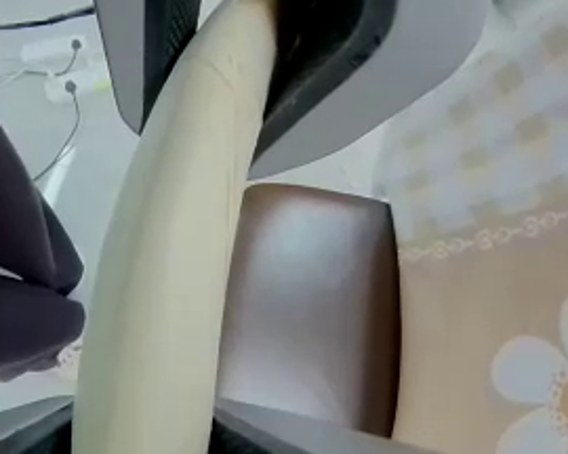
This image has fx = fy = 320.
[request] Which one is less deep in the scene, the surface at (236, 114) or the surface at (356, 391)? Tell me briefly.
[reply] Going with the surface at (236, 114).
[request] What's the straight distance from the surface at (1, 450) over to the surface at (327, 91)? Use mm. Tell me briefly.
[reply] roughly 124 mm
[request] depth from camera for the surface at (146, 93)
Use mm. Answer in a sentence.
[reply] I'd say 98 mm.
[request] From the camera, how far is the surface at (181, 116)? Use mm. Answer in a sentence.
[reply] The surface at (181, 116) sits about 80 mm away.
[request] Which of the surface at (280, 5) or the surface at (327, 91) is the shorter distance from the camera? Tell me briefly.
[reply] The surface at (327, 91), I think.
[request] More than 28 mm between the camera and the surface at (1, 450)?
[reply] yes
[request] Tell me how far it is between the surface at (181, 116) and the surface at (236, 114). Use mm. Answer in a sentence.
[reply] My estimate is 18 mm.
